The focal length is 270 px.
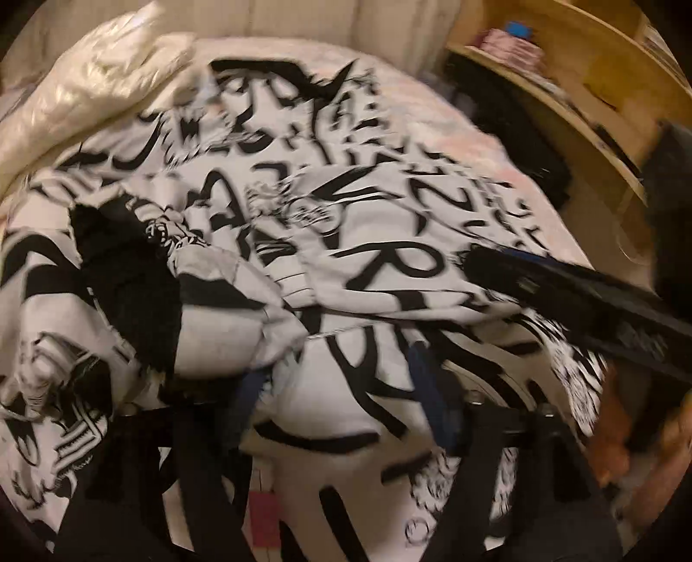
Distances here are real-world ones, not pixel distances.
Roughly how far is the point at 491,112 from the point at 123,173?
139.1cm

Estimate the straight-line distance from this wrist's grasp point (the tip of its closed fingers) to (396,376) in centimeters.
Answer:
4.7

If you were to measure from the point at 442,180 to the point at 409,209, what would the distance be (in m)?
0.13

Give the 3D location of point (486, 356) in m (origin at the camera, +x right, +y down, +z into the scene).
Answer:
(0.108, 0.059, 0.174)

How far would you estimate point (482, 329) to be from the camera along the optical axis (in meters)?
0.20

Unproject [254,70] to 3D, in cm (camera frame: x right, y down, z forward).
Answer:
(-13.7, -32.3, 30.8)

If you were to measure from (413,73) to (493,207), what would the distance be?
1346 mm

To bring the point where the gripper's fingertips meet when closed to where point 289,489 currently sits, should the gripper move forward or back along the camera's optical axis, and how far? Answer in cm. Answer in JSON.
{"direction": "back", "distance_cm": 2.6}

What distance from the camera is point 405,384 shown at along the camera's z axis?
0.496ft

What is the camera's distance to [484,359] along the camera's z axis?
172mm

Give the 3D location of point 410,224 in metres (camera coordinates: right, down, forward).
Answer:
(0.064, -0.050, 0.243)

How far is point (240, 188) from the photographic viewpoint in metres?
0.22

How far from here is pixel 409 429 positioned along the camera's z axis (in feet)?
0.44

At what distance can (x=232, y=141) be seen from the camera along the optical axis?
0.26 meters

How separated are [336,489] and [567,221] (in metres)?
1.49

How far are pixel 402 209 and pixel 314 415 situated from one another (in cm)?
20.3

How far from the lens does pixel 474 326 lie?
0.646 ft

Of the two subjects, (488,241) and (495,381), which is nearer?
(495,381)

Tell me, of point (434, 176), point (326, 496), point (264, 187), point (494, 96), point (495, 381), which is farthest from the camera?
point (494, 96)

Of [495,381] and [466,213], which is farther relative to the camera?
[466,213]

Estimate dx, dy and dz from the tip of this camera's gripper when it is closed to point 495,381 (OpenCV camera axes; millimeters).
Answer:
(107, 37, 25)

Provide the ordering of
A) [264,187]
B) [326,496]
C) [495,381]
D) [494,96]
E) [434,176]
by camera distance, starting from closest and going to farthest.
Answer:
[326,496] → [495,381] → [264,187] → [434,176] → [494,96]

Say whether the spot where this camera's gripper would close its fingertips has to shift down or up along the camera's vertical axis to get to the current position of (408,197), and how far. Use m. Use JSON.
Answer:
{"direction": "up", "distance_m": 0.121}

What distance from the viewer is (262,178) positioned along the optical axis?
23.1 centimetres

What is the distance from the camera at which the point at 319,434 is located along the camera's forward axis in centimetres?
12.3

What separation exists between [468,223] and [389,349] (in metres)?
0.21

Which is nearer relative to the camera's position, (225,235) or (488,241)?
(225,235)
